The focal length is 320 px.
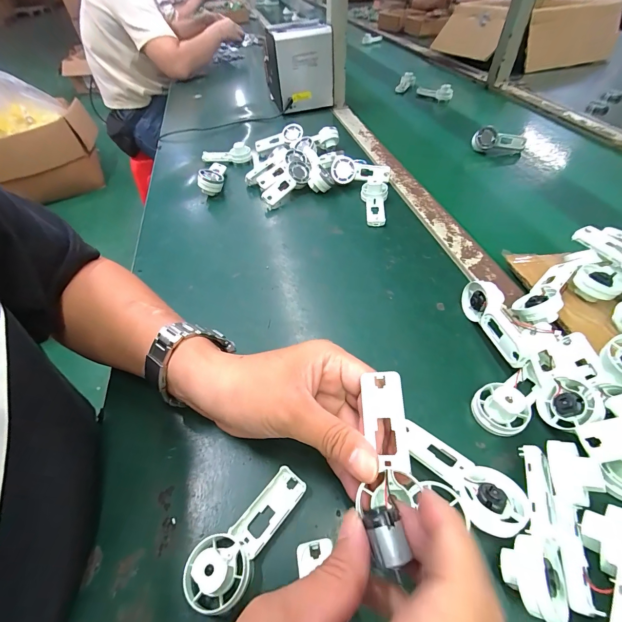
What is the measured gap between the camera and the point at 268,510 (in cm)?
23.1

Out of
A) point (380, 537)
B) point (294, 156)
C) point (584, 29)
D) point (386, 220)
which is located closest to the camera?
point (380, 537)

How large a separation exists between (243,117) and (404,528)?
854 millimetres

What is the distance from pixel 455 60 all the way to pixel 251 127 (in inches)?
28.91

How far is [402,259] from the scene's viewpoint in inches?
15.54

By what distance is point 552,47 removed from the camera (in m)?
0.914

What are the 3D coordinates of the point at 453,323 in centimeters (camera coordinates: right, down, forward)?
(14.7, 1.3, 32.8)

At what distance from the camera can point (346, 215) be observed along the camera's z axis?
0.469 metres

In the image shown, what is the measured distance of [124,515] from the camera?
0.237 meters

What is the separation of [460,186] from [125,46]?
44.19 inches

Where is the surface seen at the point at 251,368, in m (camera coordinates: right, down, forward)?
(-0.039, 0.038, 0.211)

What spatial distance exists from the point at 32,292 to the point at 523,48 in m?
1.253

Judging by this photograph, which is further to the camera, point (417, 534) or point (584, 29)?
point (584, 29)

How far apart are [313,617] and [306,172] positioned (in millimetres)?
513

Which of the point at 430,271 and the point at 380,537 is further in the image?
the point at 430,271

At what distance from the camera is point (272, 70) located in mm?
721

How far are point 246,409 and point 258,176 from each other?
43.7 centimetres

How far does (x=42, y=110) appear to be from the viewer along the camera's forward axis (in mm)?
1762

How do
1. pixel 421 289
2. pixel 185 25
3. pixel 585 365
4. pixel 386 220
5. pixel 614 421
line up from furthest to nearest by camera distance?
pixel 185 25 > pixel 386 220 > pixel 421 289 > pixel 585 365 > pixel 614 421

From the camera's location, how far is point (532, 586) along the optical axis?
0.179 m

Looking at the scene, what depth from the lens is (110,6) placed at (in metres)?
0.933

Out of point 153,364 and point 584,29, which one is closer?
point 153,364

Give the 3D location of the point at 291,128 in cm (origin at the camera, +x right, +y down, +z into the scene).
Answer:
(-3.7, -34.4, 59.9)
